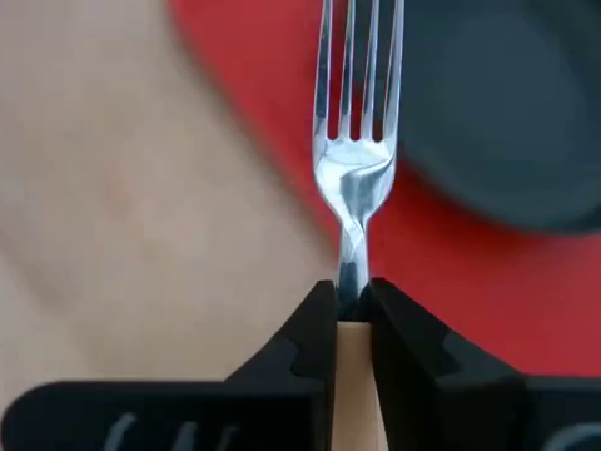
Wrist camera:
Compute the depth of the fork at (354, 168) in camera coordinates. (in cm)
It's about 11.3 cm away.
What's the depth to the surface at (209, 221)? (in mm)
Maybe 225 mm.
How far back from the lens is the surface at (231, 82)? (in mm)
245 mm or so.
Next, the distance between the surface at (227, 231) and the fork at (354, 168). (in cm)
Roughly 12.8 cm in a straight line.
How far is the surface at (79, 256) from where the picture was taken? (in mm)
Around 204 mm.
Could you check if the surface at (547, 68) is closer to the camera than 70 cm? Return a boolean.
True
